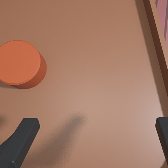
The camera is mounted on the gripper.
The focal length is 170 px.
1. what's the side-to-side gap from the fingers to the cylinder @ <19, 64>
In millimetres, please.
80 mm left
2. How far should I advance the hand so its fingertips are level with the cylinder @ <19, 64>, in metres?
0.067 m
